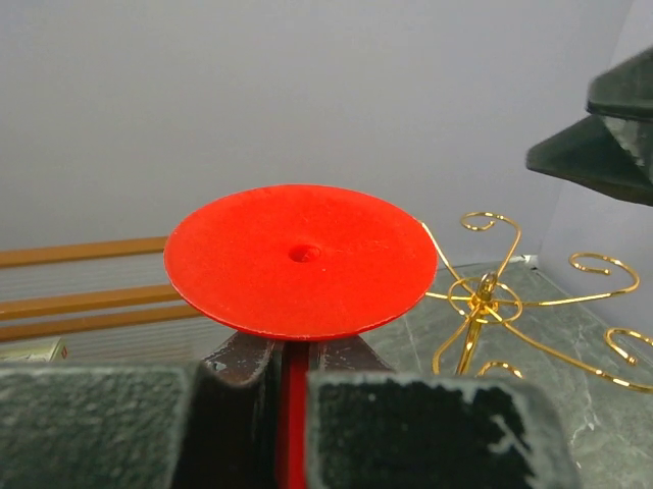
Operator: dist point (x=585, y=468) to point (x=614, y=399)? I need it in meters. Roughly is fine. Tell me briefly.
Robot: Estimated: 0.15 m.
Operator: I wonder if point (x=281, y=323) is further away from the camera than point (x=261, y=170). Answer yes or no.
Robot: no
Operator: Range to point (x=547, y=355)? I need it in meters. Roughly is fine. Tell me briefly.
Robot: Roughly 0.69 m from the viewpoint.
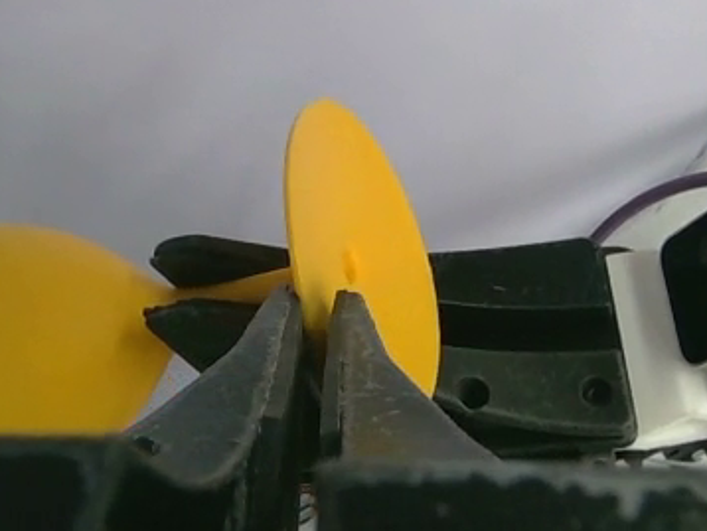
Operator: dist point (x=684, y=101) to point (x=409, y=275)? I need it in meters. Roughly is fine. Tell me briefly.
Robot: Estimated: 0.66 m.
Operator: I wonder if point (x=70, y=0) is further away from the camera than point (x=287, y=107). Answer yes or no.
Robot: no
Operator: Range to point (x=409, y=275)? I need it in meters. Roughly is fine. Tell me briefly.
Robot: Roughly 0.19 m from the viewpoint.
